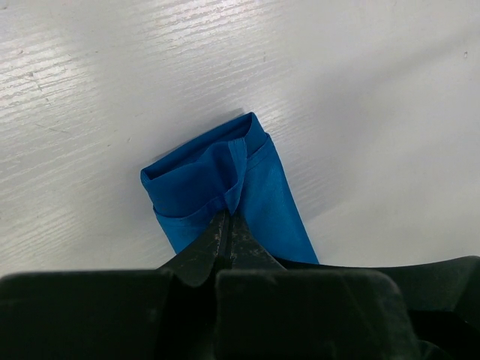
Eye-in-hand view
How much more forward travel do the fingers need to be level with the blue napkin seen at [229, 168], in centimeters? About 2.3 cm.
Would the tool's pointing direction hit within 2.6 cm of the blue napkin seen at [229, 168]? Yes.
